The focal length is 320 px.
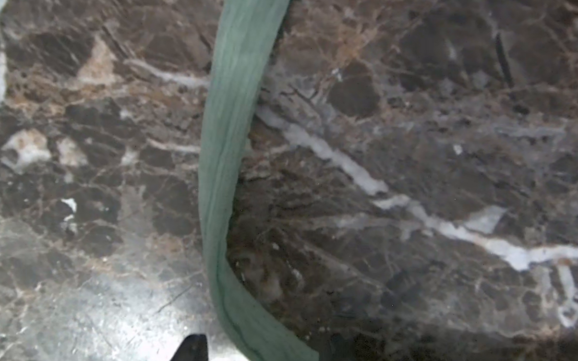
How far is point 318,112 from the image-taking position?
10.6cm

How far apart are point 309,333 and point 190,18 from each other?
0.11 m

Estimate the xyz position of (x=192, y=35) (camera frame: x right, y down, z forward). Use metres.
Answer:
(-0.031, -0.044, 0.100)

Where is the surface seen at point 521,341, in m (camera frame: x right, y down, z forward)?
(0.079, 0.051, 0.121)

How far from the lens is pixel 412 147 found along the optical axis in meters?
0.11

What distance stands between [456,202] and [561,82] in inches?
1.92

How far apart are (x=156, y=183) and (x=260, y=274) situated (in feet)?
0.15

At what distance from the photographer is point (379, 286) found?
115mm

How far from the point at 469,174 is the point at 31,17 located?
15.2 cm

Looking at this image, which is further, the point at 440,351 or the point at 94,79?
the point at 440,351

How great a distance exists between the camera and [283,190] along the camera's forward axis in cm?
10.9

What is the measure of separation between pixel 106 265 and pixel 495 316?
13.4cm

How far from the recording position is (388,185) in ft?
0.36

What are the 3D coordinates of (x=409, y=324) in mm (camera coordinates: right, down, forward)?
(40, 46, 118)

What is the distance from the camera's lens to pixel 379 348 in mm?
118

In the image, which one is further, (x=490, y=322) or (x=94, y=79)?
(x=490, y=322)

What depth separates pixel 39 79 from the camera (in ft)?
0.32

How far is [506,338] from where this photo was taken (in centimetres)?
12.1

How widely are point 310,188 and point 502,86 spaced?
0.07 metres

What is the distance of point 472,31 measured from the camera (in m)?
0.11
